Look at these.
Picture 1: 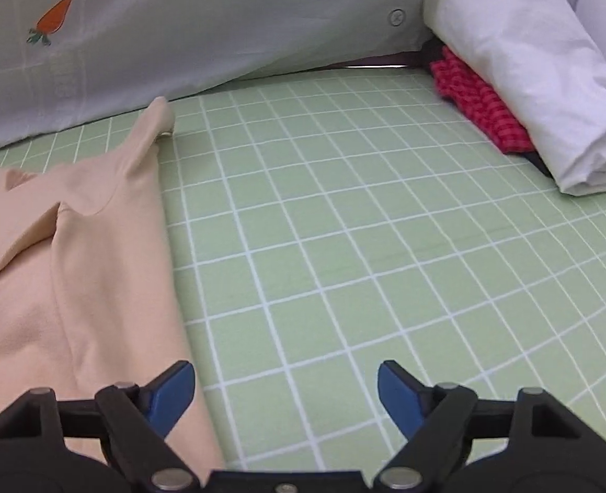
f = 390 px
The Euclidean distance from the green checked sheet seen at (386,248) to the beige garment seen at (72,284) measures 23cm.
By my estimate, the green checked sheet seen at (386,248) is 29cm from the camera.
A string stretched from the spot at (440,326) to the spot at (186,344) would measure 16cm.
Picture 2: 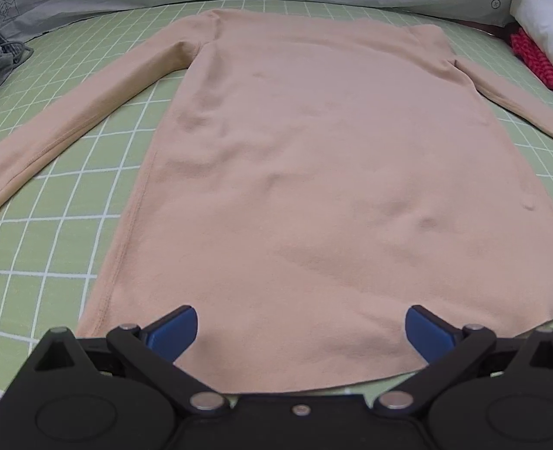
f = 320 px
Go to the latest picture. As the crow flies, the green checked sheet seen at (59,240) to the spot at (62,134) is 12cm.
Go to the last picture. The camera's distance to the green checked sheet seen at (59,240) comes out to 20cm.
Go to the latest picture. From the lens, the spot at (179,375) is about 6cm away.
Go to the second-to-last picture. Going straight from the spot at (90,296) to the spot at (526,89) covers 45cm.
